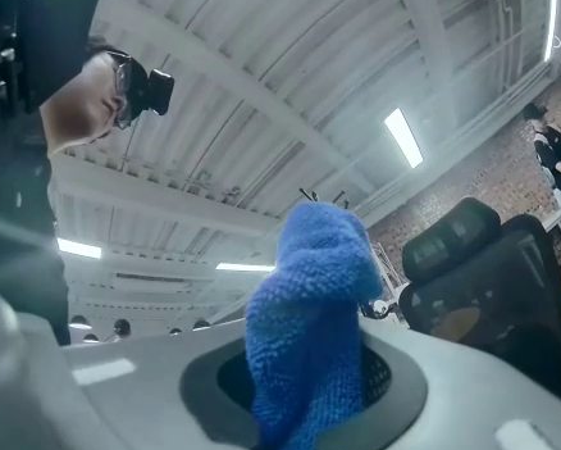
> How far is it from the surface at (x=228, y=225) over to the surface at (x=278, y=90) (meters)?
Roughly 1.73 m
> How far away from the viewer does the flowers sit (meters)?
I don't see any flowers in this image.
